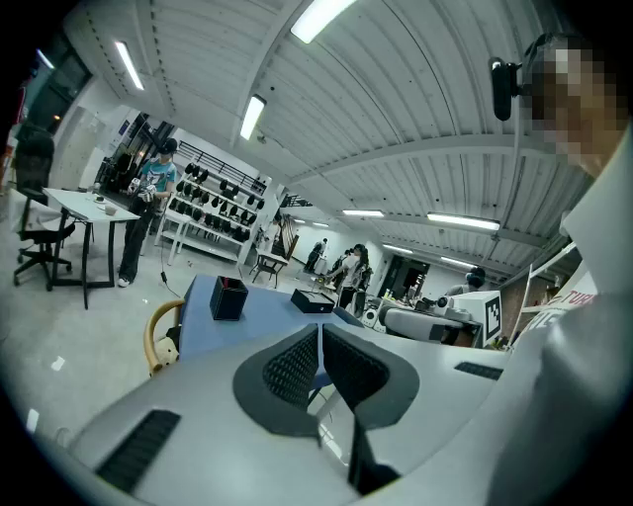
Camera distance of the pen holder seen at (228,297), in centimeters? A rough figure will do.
40
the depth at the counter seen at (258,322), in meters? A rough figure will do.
0.50
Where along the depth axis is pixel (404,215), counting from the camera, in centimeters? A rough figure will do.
338
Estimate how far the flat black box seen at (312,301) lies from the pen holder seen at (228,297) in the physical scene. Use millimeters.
448
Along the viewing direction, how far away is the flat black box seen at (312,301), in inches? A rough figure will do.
30
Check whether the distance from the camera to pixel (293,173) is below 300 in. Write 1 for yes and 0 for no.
1
